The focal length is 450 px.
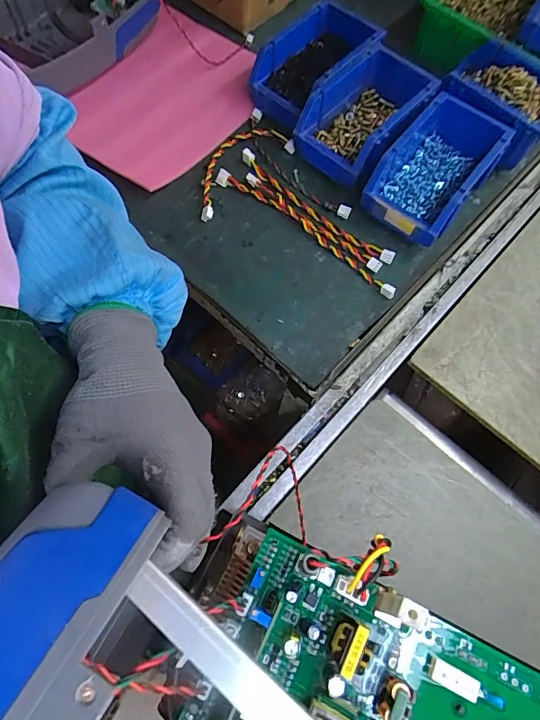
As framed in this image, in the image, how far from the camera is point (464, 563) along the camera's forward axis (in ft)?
1.41

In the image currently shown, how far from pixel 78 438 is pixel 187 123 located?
489 millimetres

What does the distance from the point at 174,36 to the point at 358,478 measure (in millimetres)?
607

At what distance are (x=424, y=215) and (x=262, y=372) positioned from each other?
422mm

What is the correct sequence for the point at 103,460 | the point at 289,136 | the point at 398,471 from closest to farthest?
the point at 103,460 < the point at 398,471 < the point at 289,136

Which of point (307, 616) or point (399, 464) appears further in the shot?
point (399, 464)

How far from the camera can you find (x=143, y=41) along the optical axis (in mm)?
599

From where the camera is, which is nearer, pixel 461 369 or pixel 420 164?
pixel 461 369

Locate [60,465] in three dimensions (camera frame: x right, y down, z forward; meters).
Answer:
(-0.114, 0.058, 0.244)

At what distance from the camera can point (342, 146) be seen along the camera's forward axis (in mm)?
592

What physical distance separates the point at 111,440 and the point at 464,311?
1.483ft

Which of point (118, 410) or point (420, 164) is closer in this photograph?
point (118, 410)

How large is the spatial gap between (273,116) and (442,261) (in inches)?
11.78

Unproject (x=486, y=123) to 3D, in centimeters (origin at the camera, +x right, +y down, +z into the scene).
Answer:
(26.3, -28.7, 54.4)

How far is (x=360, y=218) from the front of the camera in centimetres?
55.6

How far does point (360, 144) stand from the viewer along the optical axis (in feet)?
1.93

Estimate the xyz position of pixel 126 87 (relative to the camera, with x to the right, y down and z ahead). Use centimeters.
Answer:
(-18.8, -35.8, 59.0)

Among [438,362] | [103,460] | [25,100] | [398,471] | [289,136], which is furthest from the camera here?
[289,136]

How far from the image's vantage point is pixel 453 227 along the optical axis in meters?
0.56

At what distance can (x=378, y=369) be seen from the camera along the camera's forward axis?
0.51 m

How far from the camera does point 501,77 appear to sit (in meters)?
0.58

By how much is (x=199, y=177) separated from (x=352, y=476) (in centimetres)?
41.4

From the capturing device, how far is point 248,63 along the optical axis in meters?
0.64
